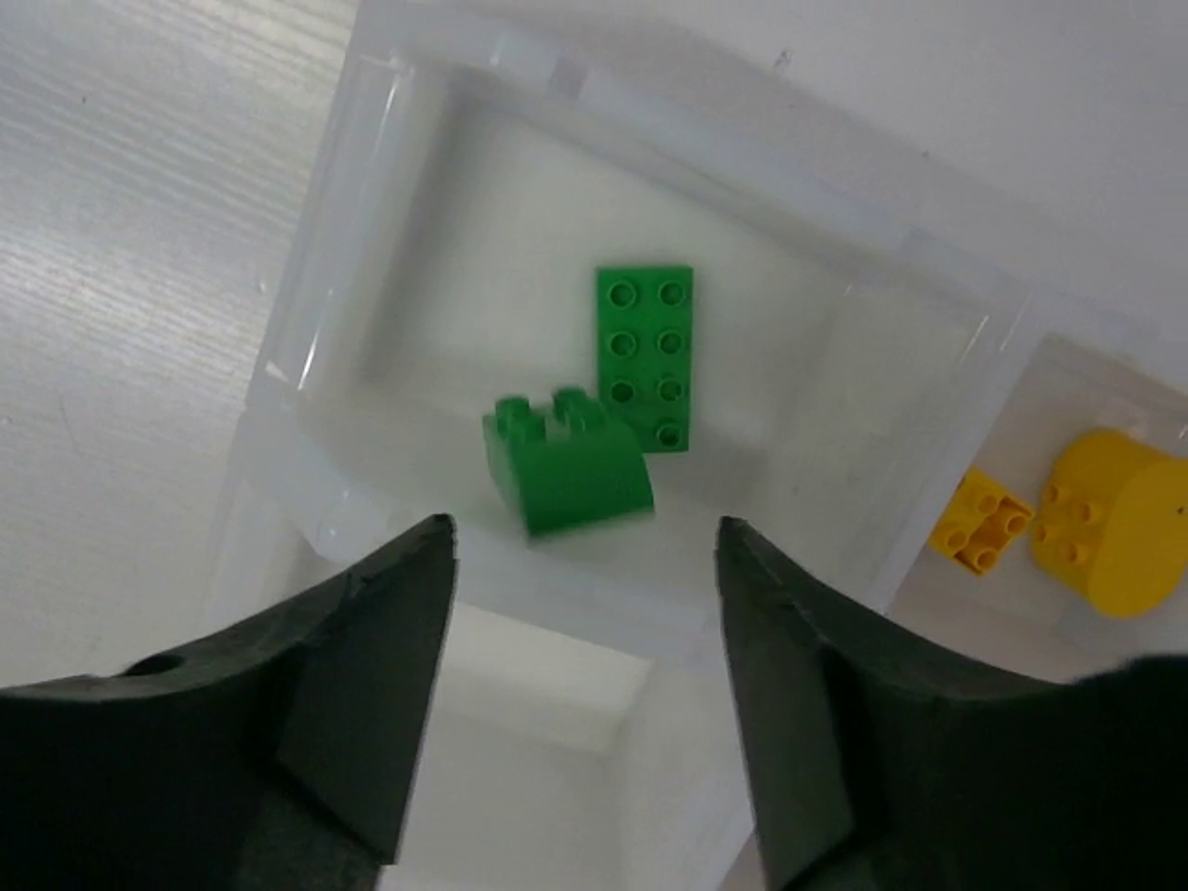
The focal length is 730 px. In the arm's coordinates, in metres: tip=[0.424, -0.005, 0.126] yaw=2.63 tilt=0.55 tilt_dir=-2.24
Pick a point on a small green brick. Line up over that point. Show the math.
Small green brick: at (567, 464)
Where the gripper would land: (577, 483)
Offset right in the image ≈ -0.003 m
Offset up in the image ≈ 0.005 m
Image right, in the arm's axes = (cos(yaw), sin(yaw)) = (cos(2.63), sin(2.63)) = (-0.872, 0.490)
Image up, in the arm's axes = (-sin(yaw), cos(yaw)) = (-0.490, -0.872)
Move = offset right × image right + offset up × image up = -0.003 × (-0.872, 0.490) + 0.005 × (-0.490, -0.872) = (0.000, -0.006) m
Target = tip + move = (0.424, -0.005) + (0.000, -0.006) = (0.424, -0.011) m
Distance to move = √(0.000² + (-0.006)²) = 0.006 m
Lined up before the move (within 0.02 m)? 0.006 < 0.02, so yes
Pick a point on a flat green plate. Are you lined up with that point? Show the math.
Flat green plate: at (648, 355)
Where the gripper would land: (577, 483)
Offset right in the image ≈ 0.026 m
Offset up in the image ≈ 0.015 m
Image right, in the arm's axes = (cos(yaw), sin(yaw)) = (cos(2.63), sin(2.63)) = (-0.872, 0.490)
Image up, in the arm's axes = (-sin(yaw), cos(yaw)) = (-0.490, -0.872)
Move = offset right × image right + offset up × image up = 0.026 × (-0.872, 0.490) + 0.015 × (-0.490, -0.872) = (-0.030, 0.000) m
Target = tip + move = (0.424, -0.005) + (-0.030, 0.000) = (0.394, -0.005) m
Distance to move = √((-0.030)² + 0.000²) = 0.030 m
Lined up (within 0.02 m)? 0.030 ≥ 0.02, so no
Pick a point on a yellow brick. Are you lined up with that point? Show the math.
Yellow brick: at (981, 520)
Where the gripper would land: (577, 483)
Offset right in the image ≈ 0.146 m
Offset up in the image ≈ -0.045 m
Image right, in the arm's axes = (cos(yaw), sin(yaw)) = (cos(2.63), sin(2.63)) = (-0.872, 0.490)
Image up, in the arm's axes = (-sin(yaw), cos(yaw)) = (-0.490, -0.872)
Move = offset right × image right + offset up × image up = 0.146 × (-0.872, 0.490) + (-0.045) × (-0.490, -0.872) = (-0.105, 0.111) m
Target = tip + move = (0.424, -0.005) + (-0.105, 0.111) = (0.319, 0.106) m
Distance to move = √((-0.105)² + 0.111²) = 0.153 m
Lined up (within 0.02 m)? 0.153 ≥ 0.02, so no
